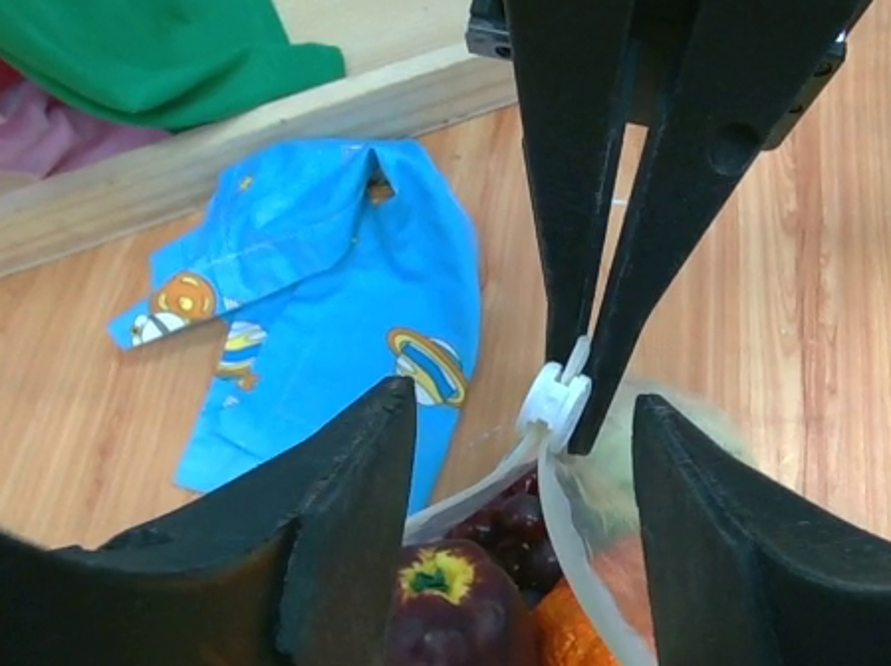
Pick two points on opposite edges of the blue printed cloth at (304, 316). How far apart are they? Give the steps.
Physical span ≈ 18.6 cm
Opposite edges: (140, 302), (480, 332)
Span in pixels = √((480 - 140)² + (332 - 302)²) = 341 px
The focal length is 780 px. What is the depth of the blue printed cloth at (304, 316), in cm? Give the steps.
Distance from the camera = focal length × physical span / span in pixels = 780 × 18.6 / 341 = 42.5 cm
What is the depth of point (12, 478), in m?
0.42
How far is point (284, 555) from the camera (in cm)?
7.2
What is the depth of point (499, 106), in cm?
49.9
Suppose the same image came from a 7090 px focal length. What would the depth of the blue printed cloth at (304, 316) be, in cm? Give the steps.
Distance from the camera = focal length × physical span / span in pixels = 7090 × 18.6 / 341 = 386.7 cm
